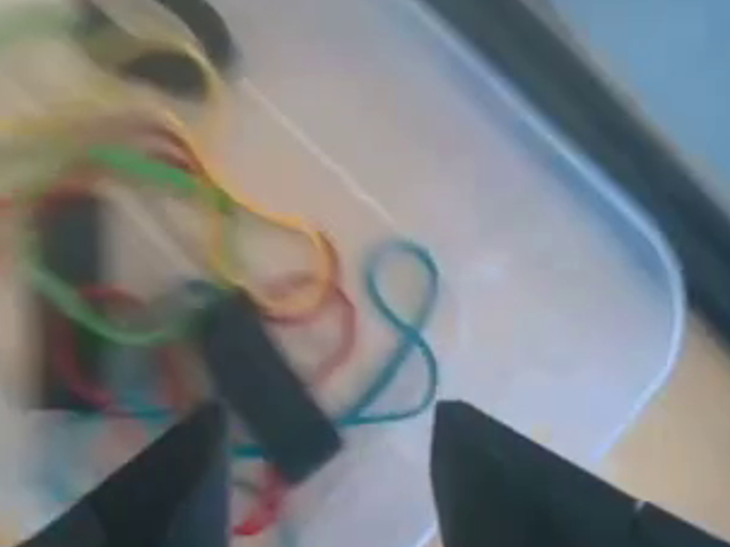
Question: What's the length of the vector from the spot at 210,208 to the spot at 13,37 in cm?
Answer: 7.6 centimetres

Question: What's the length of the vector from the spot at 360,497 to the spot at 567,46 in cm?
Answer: 15.9 centimetres

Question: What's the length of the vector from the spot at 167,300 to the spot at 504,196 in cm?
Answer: 11.1 centimetres

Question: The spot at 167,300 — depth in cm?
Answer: 22.2 centimetres

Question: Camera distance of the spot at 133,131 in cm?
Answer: 22.5 centimetres

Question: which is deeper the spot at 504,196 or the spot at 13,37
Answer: the spot at 504,196

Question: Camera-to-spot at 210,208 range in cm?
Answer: 22.9 centimetres

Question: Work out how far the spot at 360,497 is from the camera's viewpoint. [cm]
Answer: 23.5 centimetres

